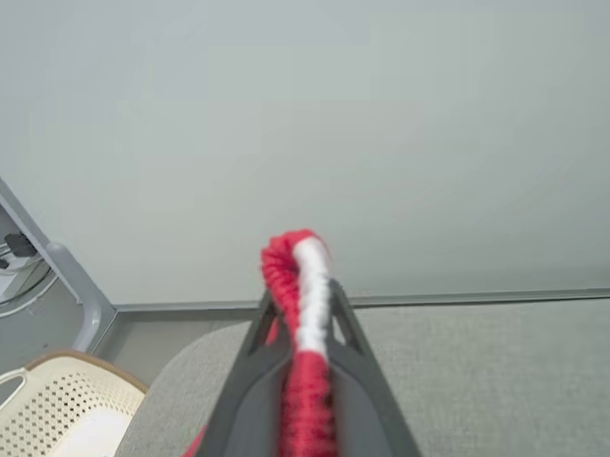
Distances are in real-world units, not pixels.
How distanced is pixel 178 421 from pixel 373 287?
1.622 feet

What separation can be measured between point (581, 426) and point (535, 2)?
1.298ft

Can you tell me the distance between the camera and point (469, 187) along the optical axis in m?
0.55

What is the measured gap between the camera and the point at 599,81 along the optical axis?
445mm

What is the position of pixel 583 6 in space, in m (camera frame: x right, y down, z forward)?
(0.272, -0.218, 0.403)

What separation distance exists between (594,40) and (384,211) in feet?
0.99

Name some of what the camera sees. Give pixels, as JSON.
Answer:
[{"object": "garment", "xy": [304, 411]}, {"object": "cream perforated basket", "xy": [28, 437]}]

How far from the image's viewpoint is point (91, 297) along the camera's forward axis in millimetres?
791

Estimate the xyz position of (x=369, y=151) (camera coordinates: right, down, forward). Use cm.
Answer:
(8.4, -9.8, 53.8)

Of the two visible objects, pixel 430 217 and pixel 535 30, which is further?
pixel 430 217

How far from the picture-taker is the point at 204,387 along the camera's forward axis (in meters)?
0.27

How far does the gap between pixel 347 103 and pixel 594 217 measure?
1.235 ft

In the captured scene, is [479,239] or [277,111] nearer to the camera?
[277,111]

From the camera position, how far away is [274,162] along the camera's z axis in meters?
0.57

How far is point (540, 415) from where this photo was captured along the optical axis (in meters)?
0.20

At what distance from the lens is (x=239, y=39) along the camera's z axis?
1.532ft

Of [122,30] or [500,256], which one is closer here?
[122,30]

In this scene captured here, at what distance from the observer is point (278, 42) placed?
0.47 m
